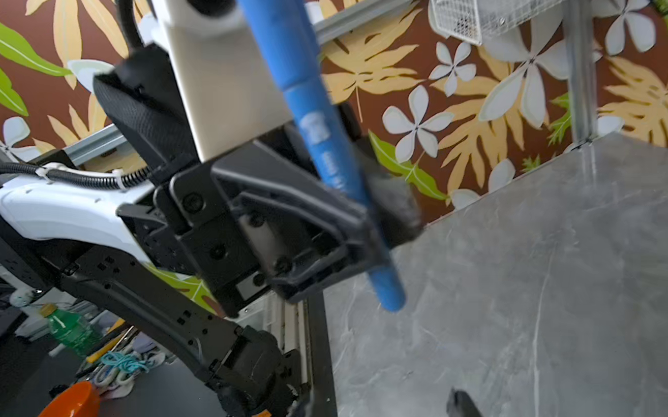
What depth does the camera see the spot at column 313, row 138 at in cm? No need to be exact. That's 10 cm.
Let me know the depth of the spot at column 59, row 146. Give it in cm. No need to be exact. Approximately 62 cm.
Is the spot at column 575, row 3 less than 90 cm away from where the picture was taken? yes
